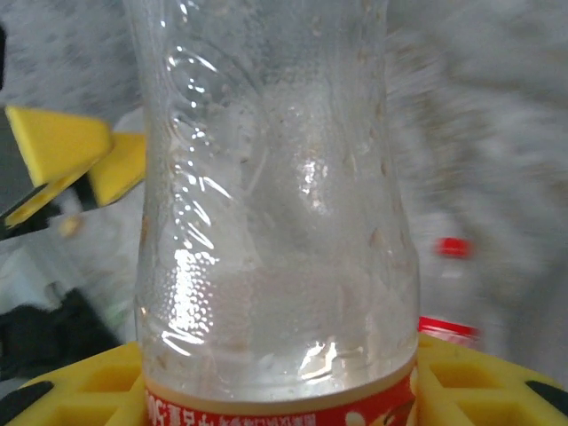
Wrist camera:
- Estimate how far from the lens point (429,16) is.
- 0.467 meters
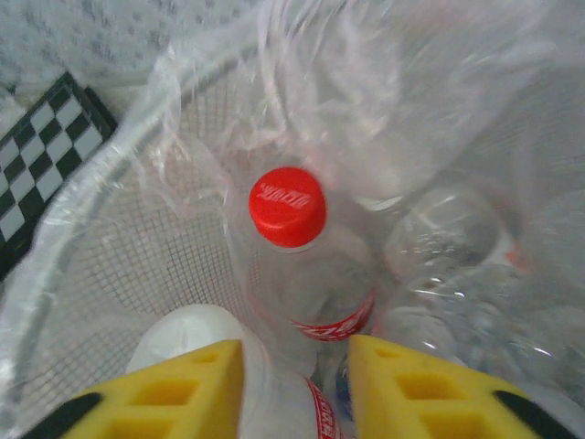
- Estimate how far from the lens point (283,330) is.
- 0.226 meters
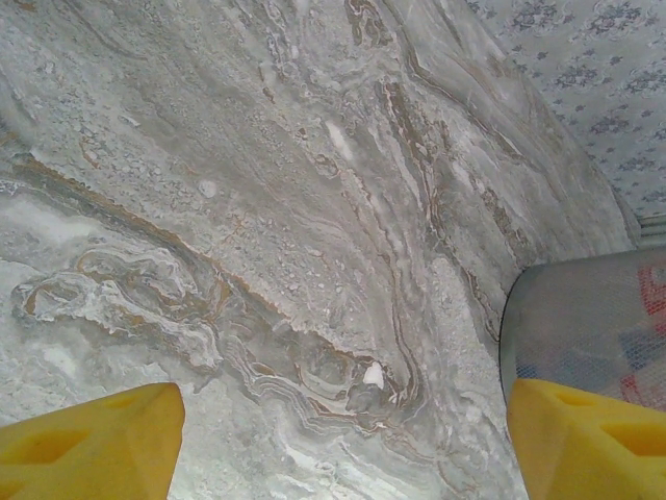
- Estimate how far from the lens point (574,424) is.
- 0.068 meters
